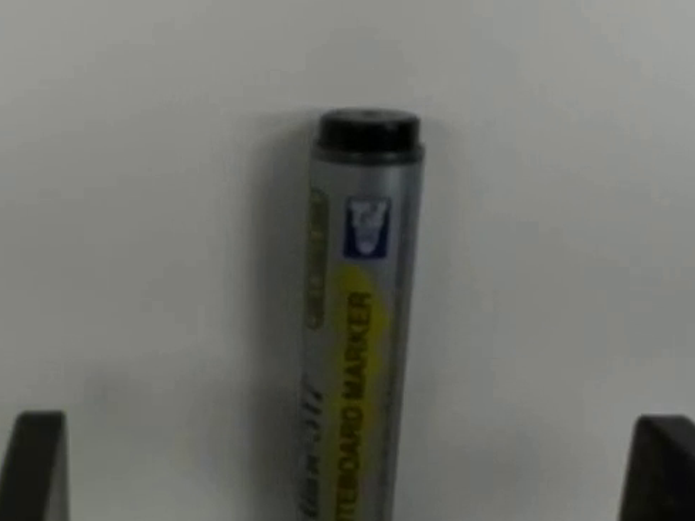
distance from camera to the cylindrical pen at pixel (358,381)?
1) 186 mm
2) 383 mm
1
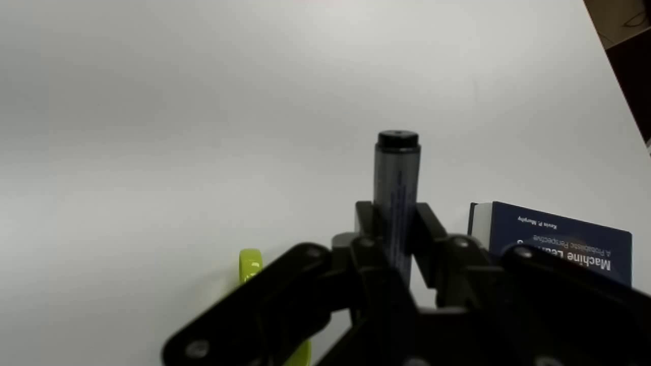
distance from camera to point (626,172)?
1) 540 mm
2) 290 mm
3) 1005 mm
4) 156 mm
1
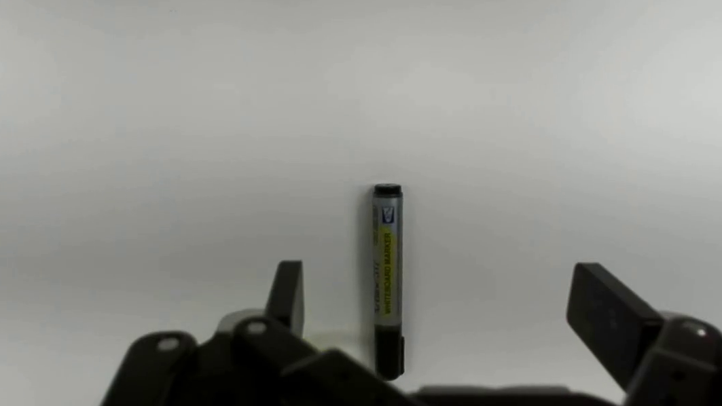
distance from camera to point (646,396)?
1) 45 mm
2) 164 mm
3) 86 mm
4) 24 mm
3
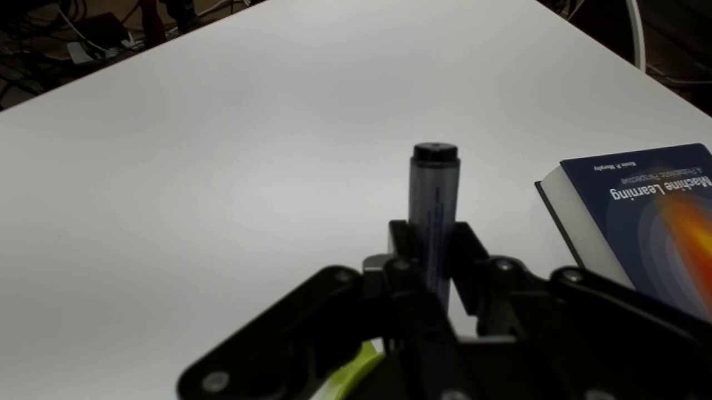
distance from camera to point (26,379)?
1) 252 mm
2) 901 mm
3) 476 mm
1
